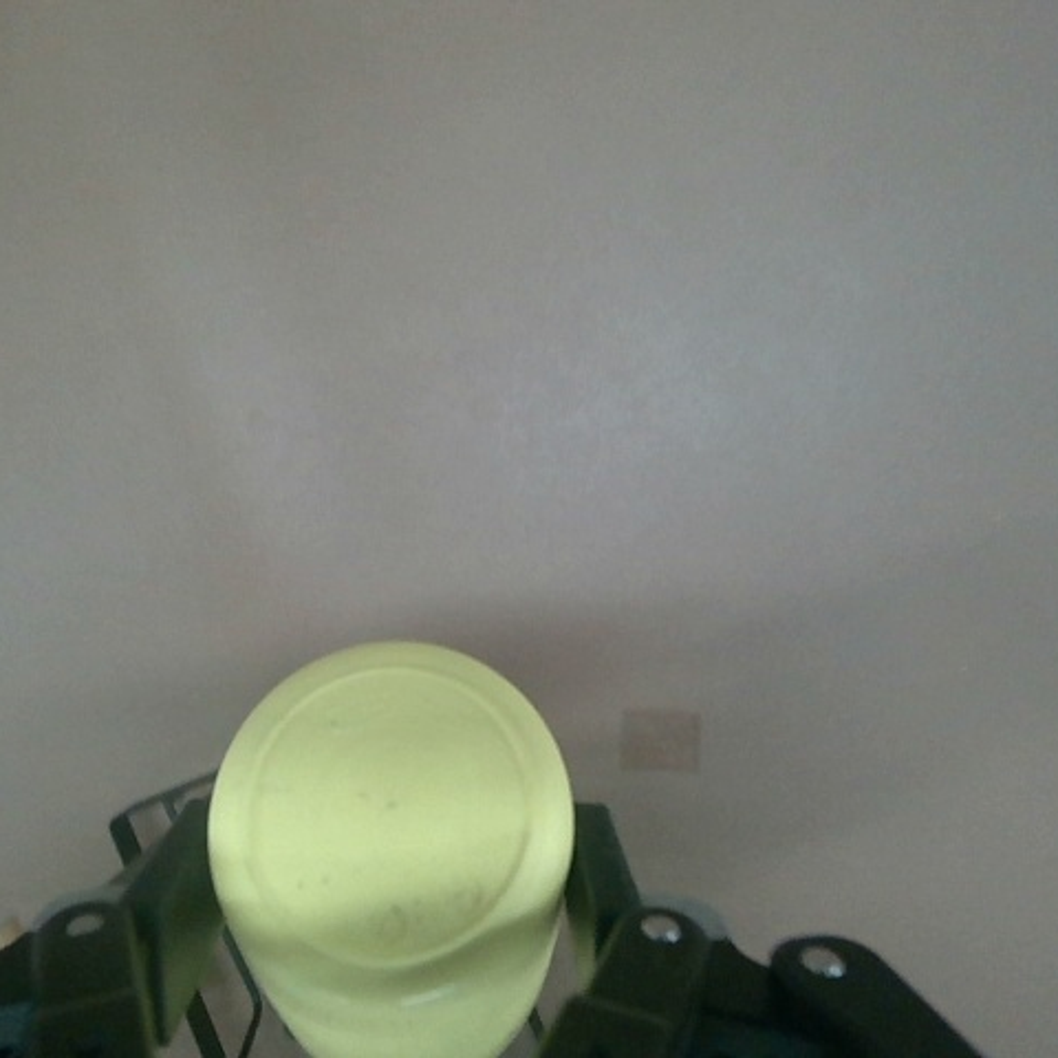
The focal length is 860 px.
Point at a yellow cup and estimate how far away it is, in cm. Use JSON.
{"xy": [393, 805], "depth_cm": 11.8}
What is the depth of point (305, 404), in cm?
33.8
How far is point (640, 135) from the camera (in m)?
0.323
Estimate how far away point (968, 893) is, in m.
0.317
